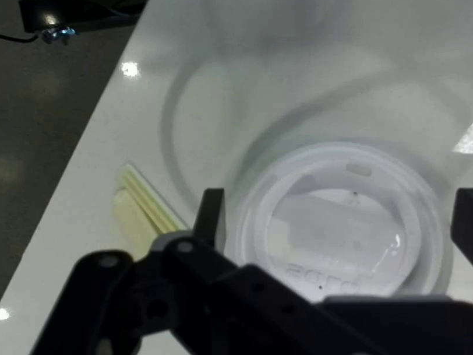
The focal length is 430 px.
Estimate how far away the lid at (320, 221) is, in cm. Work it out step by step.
Real size ≈ 8.9 cm
Edge pixels: (237, 227), (436, 213)
Apparent size = √((436 − 237)² + (227 − 213)²) = 199 px
Distance from the camera = focal length × real size / apparent size = 430 × 8.9 / 199 = 19.2 cm
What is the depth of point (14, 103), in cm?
121.5
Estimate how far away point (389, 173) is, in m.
0.18
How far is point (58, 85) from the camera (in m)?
1.18
